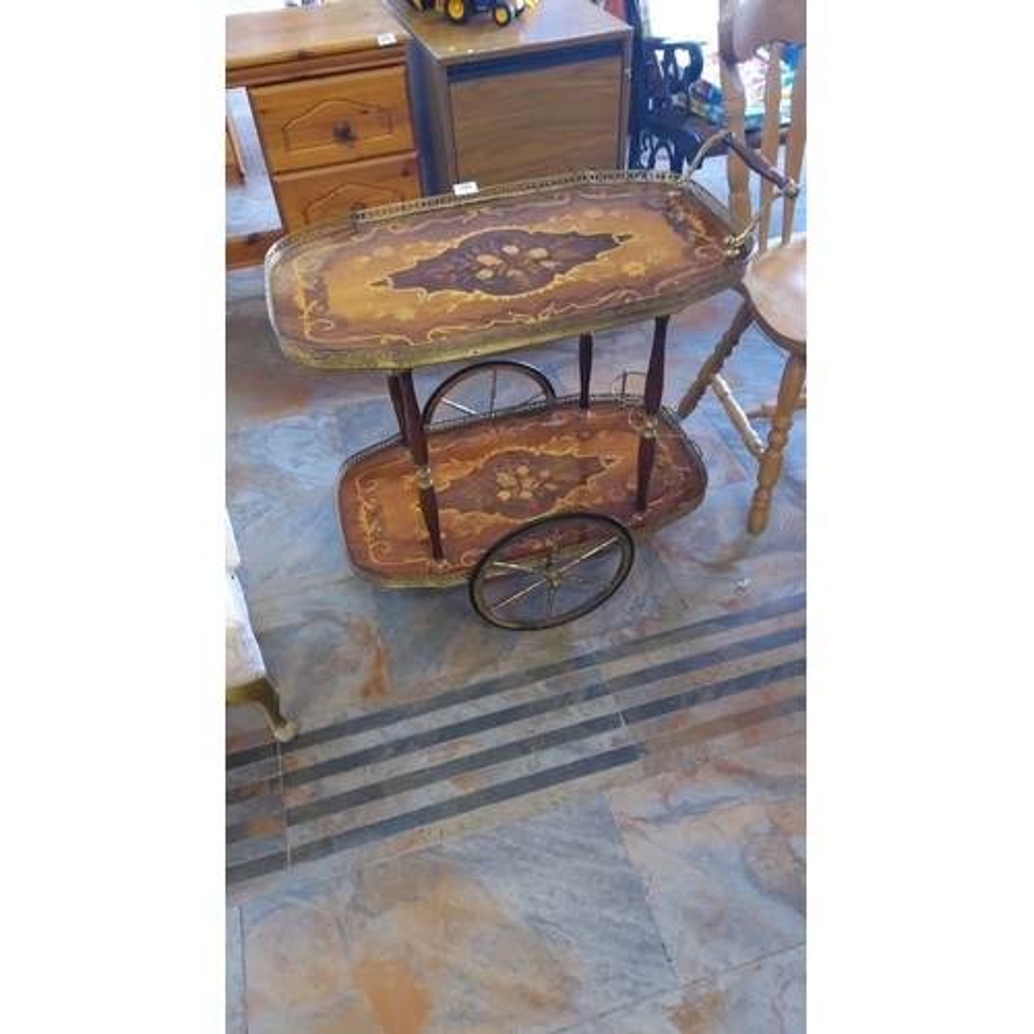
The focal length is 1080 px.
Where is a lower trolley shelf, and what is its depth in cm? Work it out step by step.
Pixel: (511, 487)
Edge pixels: (342, 524), (697, 449)
Size in the image = sqrt((697 - 342)^2 + (524 - 449)^2) = 363 px
True size: about 62.4 cm
Distance from the camera = focal length * true size / size in the image = 1080 * 62.4 / 363 = 185.7 cm
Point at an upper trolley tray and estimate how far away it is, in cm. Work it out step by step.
Pixel: (497, 267)
Edge pixels: (269, 305), (741, 226)
Size in the image = sqrt((741 - 269)^2 + (305 - 226)^2) = 479 px
True size: about 66.3 cm
Distance from the camera = focal length * true size / size in the image = 1080 * 66.3 / 479 = 149.5 cm
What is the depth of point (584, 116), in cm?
213.9
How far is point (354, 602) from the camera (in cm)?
187.9
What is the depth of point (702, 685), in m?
1.746
